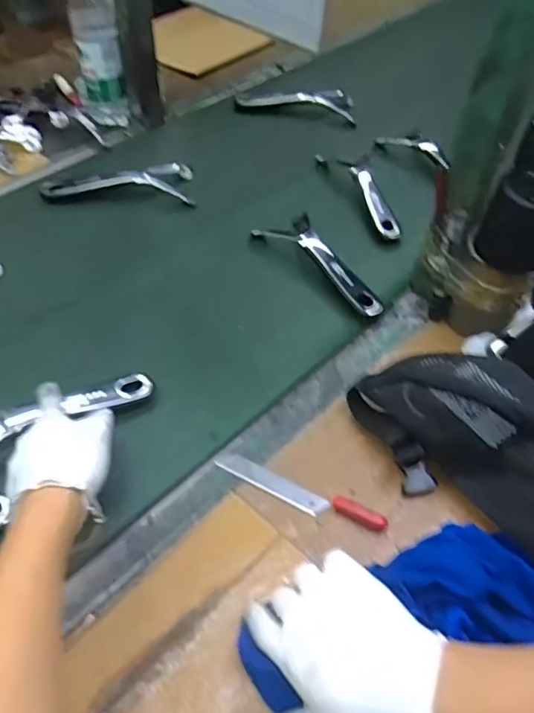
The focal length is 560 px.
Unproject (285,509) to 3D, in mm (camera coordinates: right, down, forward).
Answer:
(16, 135, 492)

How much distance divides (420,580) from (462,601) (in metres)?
0.033

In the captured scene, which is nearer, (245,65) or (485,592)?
(485,592)

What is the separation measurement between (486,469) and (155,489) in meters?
0.294

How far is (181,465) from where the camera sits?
0.520 metres

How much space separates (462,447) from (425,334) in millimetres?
170

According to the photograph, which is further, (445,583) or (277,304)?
(277,304)

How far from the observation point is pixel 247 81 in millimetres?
1008

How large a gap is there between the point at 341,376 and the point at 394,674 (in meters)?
0.304

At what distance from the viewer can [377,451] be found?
20.78 inches

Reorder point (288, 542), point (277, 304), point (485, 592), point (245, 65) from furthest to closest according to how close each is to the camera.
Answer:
point (245, 65)
point (277, 304)
point (288, 542)
point (485, 592)

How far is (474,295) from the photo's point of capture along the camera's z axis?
0.575m

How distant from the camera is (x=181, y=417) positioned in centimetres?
55.5

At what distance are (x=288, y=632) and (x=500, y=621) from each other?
6.68 inches

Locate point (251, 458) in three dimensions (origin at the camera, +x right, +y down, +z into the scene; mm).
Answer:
(-15, 95, 521)

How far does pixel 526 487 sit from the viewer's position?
0.471 meters

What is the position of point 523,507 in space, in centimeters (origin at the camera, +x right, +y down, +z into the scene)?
(21.5, 12.7, 46.8)

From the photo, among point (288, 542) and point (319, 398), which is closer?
point (288, 542)

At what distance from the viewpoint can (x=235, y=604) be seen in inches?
17.20

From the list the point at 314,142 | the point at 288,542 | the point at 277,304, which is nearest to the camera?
the point at 288,542

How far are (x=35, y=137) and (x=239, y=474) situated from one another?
0.635 metres

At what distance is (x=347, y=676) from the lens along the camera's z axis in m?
0.334

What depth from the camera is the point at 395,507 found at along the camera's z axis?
19.70 inches
